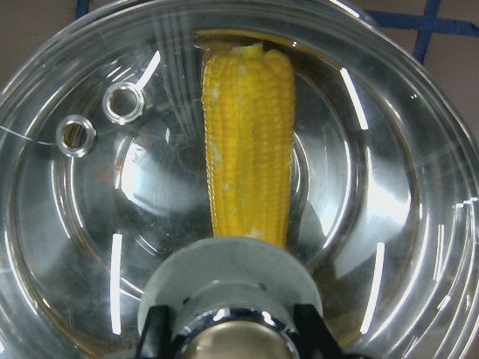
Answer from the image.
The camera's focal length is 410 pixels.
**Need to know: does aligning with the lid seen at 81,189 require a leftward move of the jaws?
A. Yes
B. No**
A

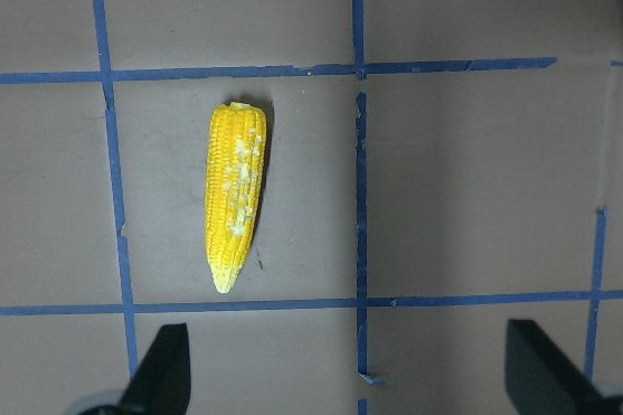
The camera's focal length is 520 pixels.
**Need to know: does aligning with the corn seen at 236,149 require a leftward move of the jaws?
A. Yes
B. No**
A

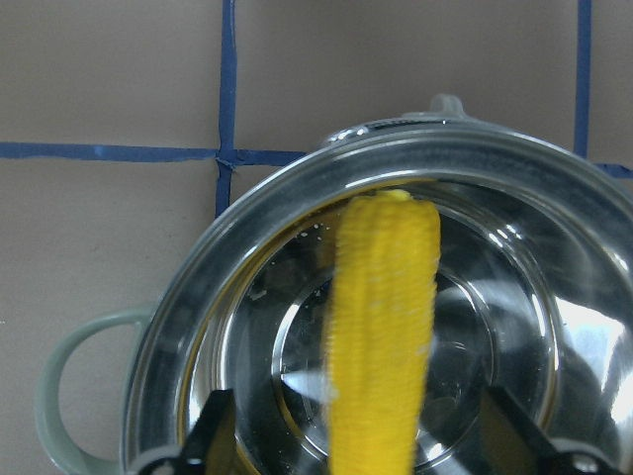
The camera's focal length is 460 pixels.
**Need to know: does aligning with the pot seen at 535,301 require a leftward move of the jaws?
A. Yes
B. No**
B

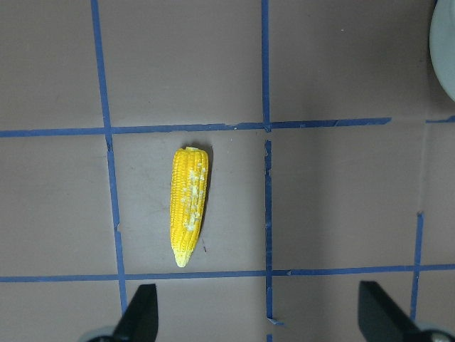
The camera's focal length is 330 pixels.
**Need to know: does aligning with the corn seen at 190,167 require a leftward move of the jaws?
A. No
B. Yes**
B

